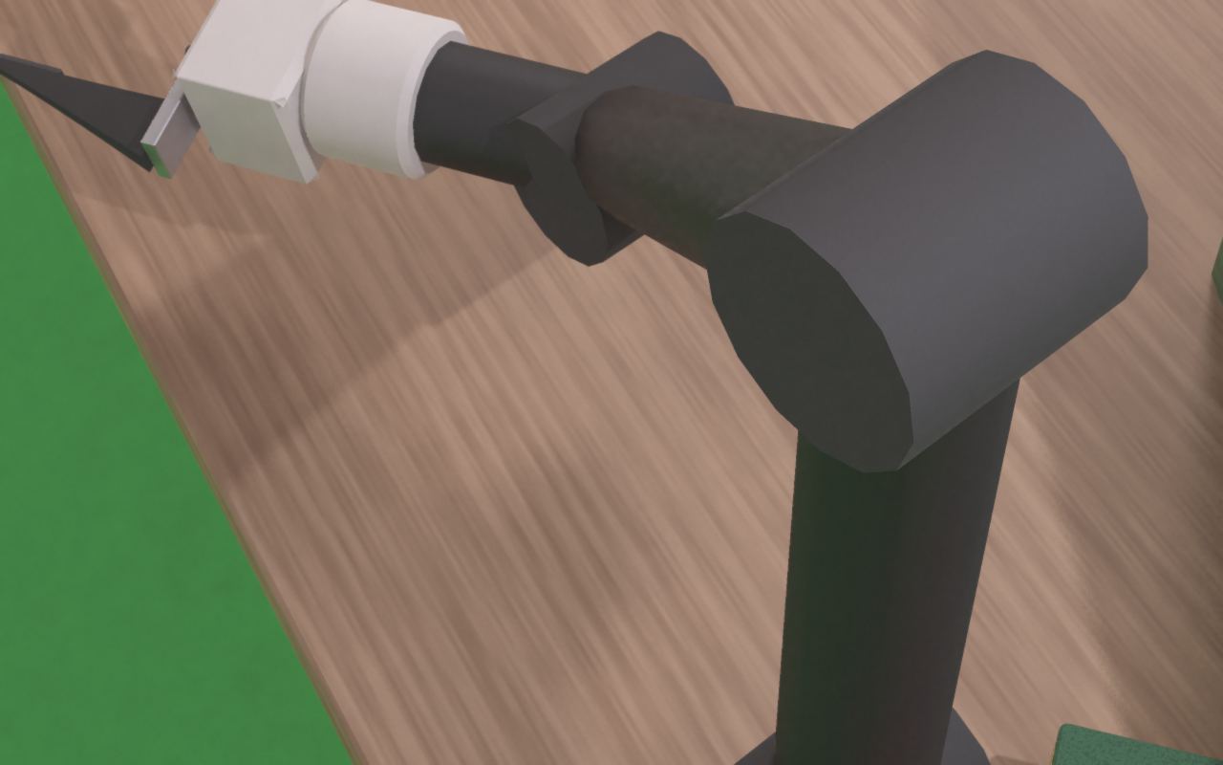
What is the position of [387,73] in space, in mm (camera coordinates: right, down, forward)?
(-77, -106, 770)

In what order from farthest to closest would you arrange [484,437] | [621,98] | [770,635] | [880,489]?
1. [484,437]
2. [770,635]
3. [621,98]
4. [880,489]

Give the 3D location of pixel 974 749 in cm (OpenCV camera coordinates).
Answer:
(9.9, 10.0, 61.1)

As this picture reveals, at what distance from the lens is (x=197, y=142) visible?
919mm

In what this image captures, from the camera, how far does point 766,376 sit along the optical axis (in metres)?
0.442

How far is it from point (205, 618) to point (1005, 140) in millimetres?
1392

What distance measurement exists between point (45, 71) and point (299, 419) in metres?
0.157

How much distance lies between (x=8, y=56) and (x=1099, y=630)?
1.459ft

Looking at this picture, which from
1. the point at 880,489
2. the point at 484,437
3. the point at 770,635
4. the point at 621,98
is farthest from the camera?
the point at 484,437

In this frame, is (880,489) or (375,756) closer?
(880,489)

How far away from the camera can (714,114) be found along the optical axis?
586 millimetres

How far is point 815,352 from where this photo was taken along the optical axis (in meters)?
0.420

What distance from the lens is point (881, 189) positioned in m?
0.406

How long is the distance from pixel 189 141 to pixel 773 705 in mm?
290

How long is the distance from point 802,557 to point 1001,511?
0.318 meters

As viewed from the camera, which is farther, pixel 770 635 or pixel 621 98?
pixel 770 635

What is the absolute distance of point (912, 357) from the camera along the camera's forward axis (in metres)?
0.399

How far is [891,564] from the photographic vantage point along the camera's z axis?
481 millimetres

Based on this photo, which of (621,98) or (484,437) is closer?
(621,98)

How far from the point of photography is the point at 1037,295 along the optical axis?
41.1 cm

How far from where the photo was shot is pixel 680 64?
759 mm

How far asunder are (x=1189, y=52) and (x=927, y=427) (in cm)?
57.7

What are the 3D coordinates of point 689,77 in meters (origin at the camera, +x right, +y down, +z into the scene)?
(0.026, -0.102, 0.757)
